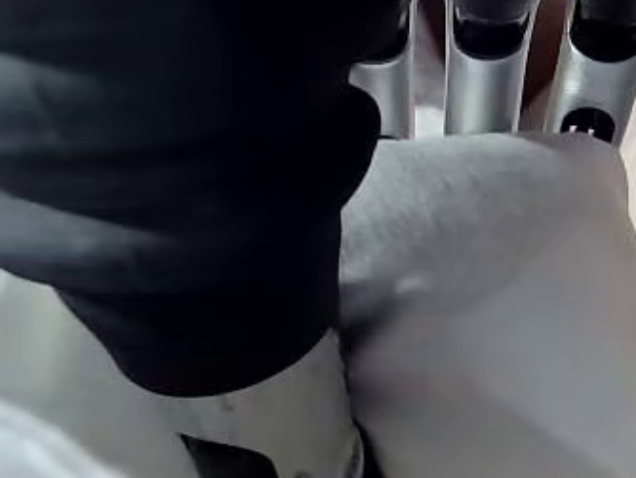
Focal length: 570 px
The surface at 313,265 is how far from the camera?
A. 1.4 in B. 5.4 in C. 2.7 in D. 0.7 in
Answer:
C
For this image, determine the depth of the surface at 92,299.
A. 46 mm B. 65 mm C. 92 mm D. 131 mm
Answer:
B
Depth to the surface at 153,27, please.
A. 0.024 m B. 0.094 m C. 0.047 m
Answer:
C
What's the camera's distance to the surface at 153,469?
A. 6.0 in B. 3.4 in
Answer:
B
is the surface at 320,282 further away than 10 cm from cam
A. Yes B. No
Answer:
B
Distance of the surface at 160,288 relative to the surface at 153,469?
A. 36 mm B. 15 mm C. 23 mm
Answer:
A
